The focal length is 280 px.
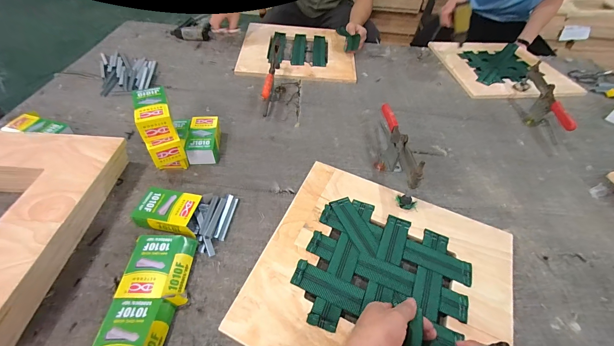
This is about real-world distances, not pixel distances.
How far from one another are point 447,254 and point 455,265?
25mm

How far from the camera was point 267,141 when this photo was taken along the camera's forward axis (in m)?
0.742

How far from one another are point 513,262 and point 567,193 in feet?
0.979

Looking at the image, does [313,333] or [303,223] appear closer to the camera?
[313,333]

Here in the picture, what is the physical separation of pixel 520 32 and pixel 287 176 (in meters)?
1.378

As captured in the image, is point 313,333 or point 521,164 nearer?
point 313,333

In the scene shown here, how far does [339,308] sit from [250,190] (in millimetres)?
304

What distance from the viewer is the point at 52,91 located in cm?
81.3

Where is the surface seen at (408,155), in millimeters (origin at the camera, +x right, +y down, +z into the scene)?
(220, -38, 608)

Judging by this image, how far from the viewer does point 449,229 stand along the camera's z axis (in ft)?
1.873

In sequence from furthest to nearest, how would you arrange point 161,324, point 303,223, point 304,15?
1. point 304,15
2. point 303,223
3. point 161,324

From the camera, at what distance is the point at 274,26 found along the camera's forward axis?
116.3cm

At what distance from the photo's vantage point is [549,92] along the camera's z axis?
83.6cm

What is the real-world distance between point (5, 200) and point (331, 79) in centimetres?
87.3

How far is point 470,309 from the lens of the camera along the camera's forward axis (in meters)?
0.468

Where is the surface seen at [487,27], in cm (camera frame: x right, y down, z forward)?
(84.9, -68.5, 132.0)

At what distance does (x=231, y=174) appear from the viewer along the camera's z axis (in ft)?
2.140

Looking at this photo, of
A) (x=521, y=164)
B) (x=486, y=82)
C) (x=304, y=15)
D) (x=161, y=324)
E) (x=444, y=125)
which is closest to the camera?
(x=161, y=324)

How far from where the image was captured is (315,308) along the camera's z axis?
1.495 feet

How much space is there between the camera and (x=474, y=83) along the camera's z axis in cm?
98.3

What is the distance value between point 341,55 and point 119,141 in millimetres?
804

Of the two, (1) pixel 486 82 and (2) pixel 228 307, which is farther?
(1) pixel 486 82

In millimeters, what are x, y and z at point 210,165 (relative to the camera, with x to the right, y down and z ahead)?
(-229, -19, 668)
